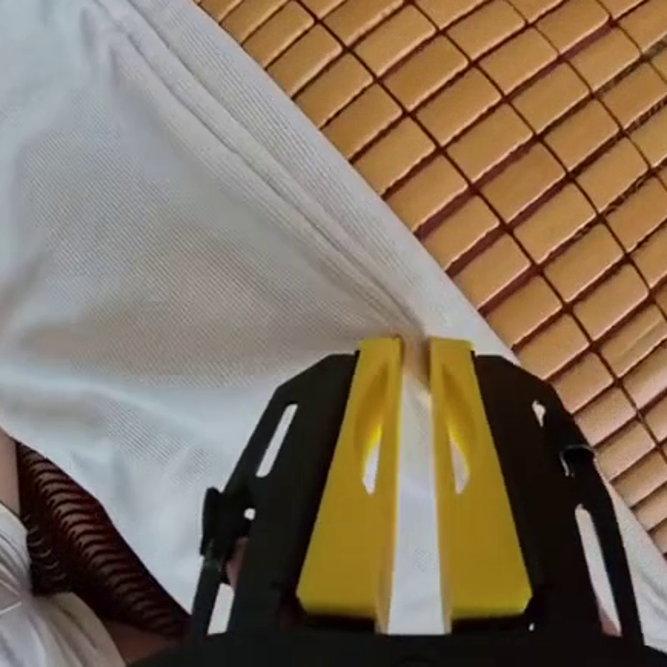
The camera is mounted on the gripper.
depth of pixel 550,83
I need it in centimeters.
Around 15.6 centimeters.
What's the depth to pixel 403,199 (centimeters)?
Around 18.1 centimeters.
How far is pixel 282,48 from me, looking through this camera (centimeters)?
I'd estimate 18.3 centimeters.
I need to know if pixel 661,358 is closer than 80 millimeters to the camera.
No
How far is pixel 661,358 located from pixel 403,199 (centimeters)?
The distance is about 14.3 centimeters.
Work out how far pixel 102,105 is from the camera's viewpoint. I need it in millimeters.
Around 195 millimeters.
